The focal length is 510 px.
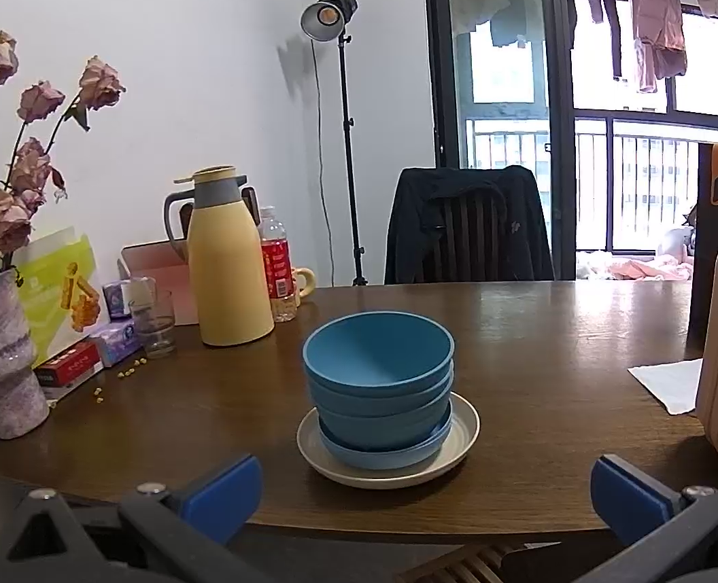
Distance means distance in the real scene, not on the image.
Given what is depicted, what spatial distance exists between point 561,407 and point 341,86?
6.394 feet

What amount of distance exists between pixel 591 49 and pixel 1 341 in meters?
3.767

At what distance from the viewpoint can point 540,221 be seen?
166.5 centimetres

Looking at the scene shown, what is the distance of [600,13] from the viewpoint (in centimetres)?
289.5

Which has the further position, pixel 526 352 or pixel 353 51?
pixel 353 51

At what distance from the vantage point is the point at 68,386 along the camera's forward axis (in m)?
0.766

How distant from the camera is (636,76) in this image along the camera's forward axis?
2959mm

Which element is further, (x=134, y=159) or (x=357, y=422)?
(x=134, y=159)

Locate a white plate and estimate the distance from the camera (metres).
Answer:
[318,451], 0.516 metres

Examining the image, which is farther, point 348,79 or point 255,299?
point 348,79

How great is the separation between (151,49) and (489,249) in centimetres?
123.8

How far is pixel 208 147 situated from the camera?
1.463m

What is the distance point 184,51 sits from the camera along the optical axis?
1279mm

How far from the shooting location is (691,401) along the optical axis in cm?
52.8

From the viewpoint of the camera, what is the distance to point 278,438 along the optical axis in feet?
1.910

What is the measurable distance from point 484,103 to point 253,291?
194.2 cm

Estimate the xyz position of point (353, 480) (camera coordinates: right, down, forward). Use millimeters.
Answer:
(-8, 177, 455)

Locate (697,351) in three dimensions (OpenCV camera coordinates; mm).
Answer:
(522, 84, 652)
